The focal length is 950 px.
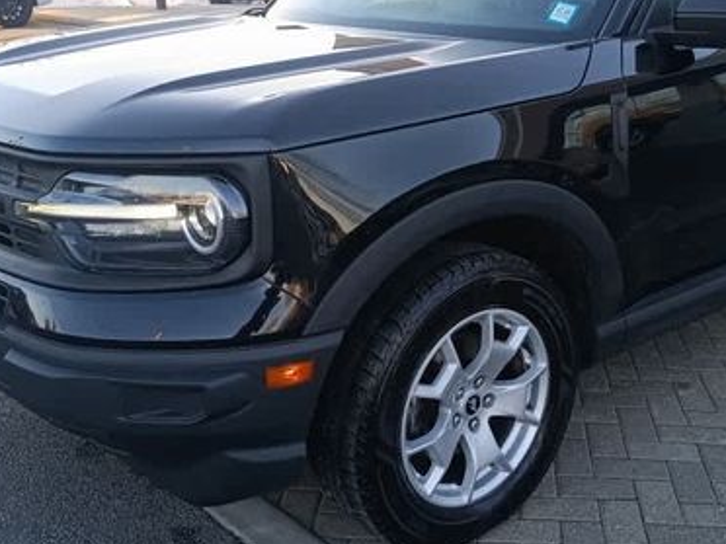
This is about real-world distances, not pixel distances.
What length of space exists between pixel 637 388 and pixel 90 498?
1.94 m

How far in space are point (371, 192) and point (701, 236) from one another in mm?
1342

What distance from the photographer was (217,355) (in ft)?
6.81

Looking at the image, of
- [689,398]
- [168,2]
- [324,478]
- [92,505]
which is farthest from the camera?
[168,2]

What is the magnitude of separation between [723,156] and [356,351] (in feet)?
4.67

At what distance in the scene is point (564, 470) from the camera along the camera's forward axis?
3.02 m

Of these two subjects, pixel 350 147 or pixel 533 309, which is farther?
pixel 533 309

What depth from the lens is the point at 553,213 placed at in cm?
251

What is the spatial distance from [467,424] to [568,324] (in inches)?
16.5

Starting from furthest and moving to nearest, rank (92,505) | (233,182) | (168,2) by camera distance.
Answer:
(168,2)
(92,505)
(233,182)

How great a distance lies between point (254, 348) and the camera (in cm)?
209

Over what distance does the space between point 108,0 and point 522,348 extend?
25.8 meters

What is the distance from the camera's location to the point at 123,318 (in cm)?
209

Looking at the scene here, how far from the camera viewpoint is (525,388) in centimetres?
270

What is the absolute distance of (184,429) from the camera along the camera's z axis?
6.95 ft

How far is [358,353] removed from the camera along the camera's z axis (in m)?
2.29

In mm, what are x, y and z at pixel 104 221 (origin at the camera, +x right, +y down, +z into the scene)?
(-559, -111, 2122)

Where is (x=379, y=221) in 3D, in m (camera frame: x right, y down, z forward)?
(0.04, -0.12, 2.21)

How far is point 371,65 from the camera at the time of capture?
2429 millimetres

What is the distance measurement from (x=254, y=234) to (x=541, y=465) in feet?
4.08

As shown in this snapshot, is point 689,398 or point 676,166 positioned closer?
point 676,166

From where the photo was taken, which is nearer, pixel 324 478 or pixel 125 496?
pixel 324 478

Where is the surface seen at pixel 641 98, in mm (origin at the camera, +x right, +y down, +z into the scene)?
(793, -496, 2646)
